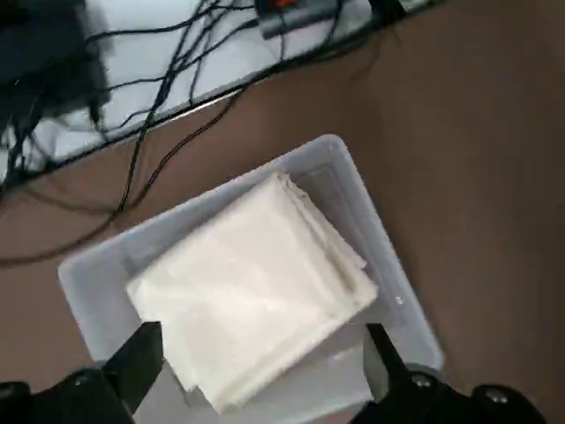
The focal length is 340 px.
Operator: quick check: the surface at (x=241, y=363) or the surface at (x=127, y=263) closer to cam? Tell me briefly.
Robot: The surface at (x=241, y=363) is in front.
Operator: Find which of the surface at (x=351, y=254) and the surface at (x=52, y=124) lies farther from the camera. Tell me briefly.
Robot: Probably the surface at (x=52, y=124).
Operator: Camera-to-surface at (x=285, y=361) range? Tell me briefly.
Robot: Roughly 15.3 in from the viewpoint.
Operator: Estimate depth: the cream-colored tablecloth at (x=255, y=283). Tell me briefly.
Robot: Close to 15.2 in.
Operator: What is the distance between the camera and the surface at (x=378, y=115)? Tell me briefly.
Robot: Depth: 16.1 in.
